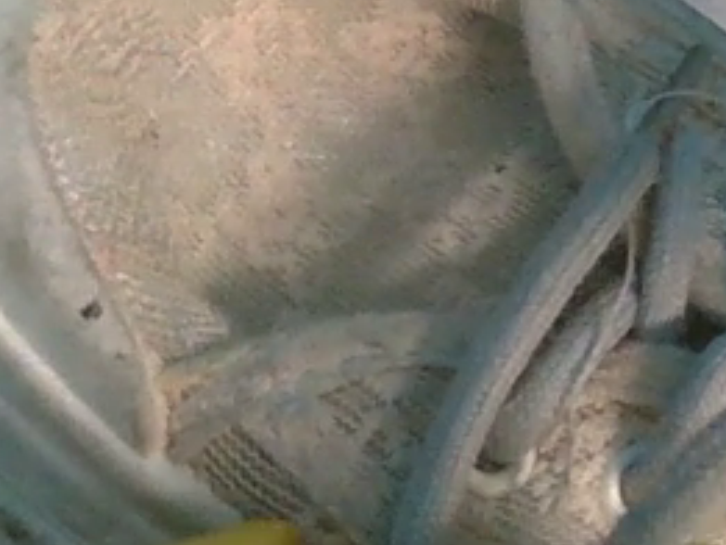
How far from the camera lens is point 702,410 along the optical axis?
100 mm

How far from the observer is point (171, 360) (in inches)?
3.87

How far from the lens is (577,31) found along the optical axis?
119 millimetres

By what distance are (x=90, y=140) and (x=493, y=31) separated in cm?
4.7

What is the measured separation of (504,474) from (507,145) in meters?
0.040

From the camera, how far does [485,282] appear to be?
11.9cm

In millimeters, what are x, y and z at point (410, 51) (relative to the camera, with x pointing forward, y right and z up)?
(119, 5, 25)

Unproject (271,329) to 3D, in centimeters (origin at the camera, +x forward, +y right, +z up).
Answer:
(10.7, -0.9, -0.5)

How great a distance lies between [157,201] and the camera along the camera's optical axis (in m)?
0.104

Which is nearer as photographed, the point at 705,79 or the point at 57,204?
the point at 57,204

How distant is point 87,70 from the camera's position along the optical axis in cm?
10.1

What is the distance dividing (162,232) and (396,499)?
3.3cm

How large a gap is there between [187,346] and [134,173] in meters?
0.017

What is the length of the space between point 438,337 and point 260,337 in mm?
17

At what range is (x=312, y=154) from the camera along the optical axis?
117mm

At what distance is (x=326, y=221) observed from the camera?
0.117 m

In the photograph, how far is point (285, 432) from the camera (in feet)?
0.320

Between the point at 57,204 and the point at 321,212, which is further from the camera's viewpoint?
the point at 321,212

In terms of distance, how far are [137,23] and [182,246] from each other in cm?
2.2

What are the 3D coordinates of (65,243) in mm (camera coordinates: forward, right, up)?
(96, -26, 3)
